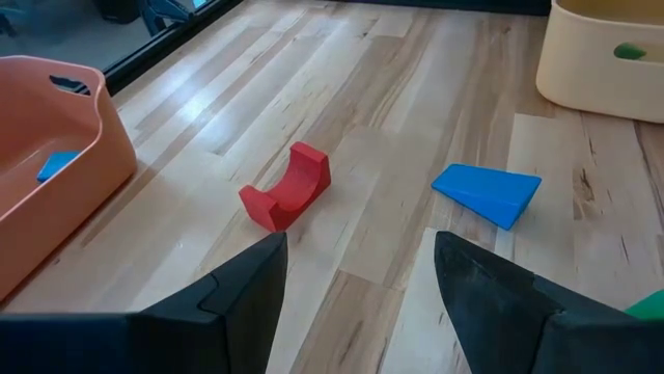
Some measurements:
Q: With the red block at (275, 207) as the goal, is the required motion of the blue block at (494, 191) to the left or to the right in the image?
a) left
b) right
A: a) left
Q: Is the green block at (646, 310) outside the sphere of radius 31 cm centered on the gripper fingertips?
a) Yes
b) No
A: b) No
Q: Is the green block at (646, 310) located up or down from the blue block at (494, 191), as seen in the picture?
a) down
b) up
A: a) down
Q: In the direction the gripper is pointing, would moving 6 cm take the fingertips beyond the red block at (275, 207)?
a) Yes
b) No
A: b) No
